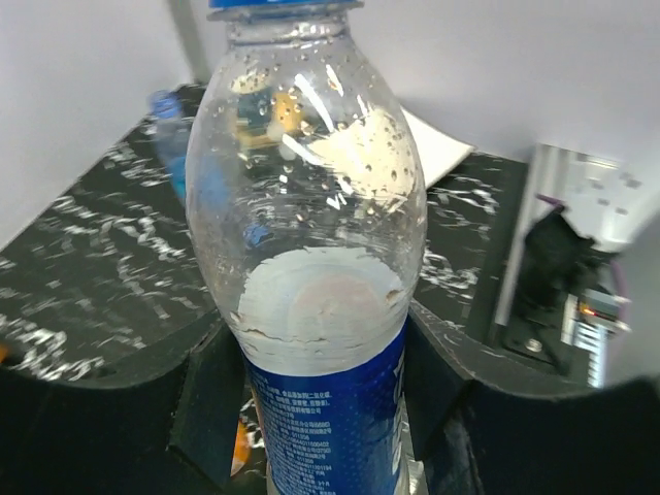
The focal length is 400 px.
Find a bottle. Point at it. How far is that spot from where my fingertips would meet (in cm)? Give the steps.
Where the fingertips would meet: at (326, 303), depth: about 14.9 cm
Bottle: at (301, 128), depth: about 8.6 cm
Forward = object depth - fingertip depth = 8.6 - 14.9 = -6.3 cm
Right of the fingertips: about -0.5 cm
Down from the fingertips: about -4.6 cm
Total distance = sqrt(forward^2 + right^2 + down^2) = sqrt((-6.3)^2 + (-0.5)^2 + (-4.6)^2) = 7.8 cm
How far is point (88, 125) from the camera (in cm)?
71.7
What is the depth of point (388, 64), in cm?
72.5
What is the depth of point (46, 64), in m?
0.621
